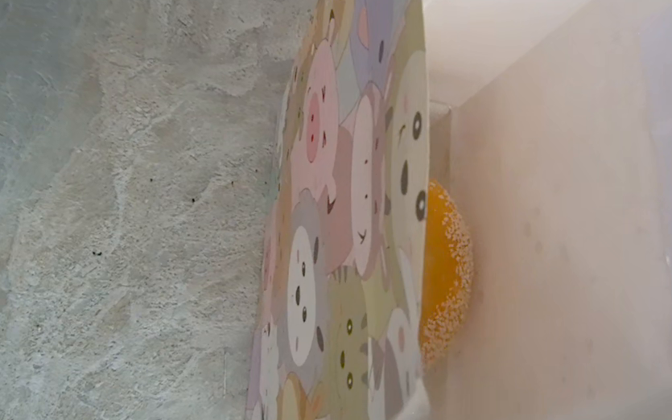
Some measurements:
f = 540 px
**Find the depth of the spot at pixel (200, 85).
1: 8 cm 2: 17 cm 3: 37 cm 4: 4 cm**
3

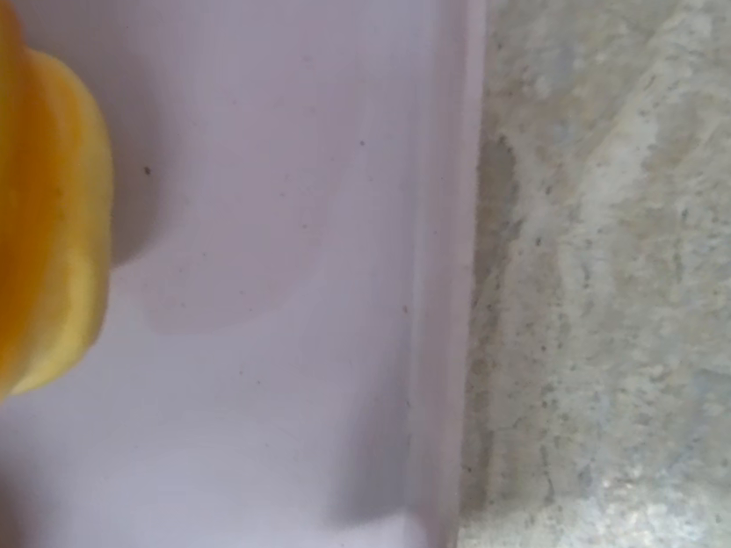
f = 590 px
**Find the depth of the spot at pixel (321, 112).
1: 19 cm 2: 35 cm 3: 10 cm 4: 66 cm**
3

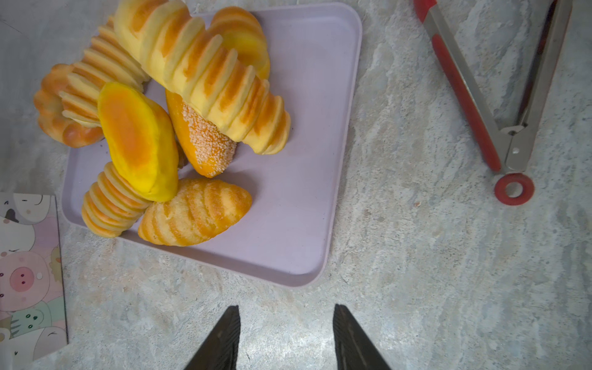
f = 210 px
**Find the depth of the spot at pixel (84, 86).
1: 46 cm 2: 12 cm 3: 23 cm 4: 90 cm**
3

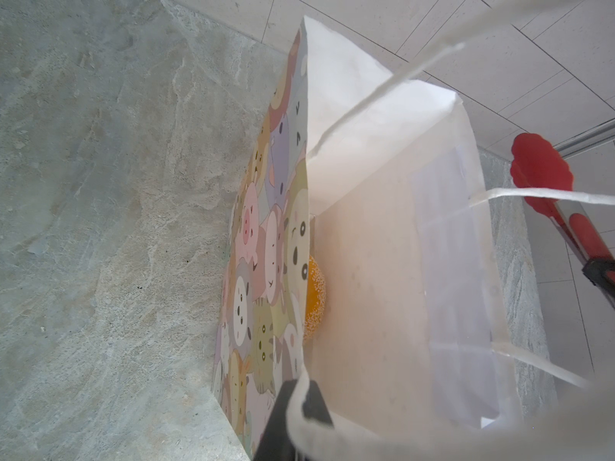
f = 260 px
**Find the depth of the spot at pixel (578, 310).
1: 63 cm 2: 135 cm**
1

